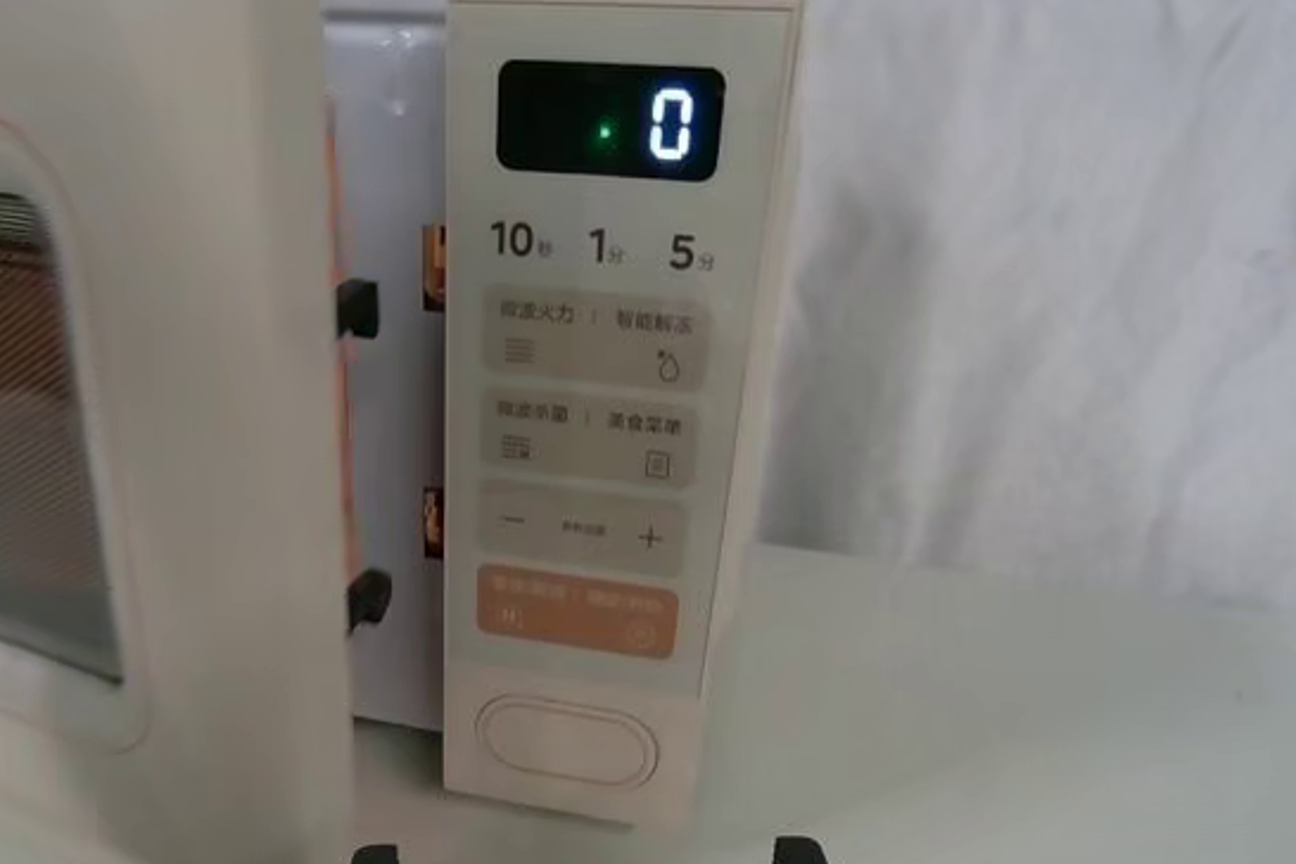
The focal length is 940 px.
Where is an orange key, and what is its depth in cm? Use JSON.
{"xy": [580, 615], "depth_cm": 27.1}
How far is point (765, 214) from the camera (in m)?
0.215
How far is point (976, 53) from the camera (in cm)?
50.3
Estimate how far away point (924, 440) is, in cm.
58.3
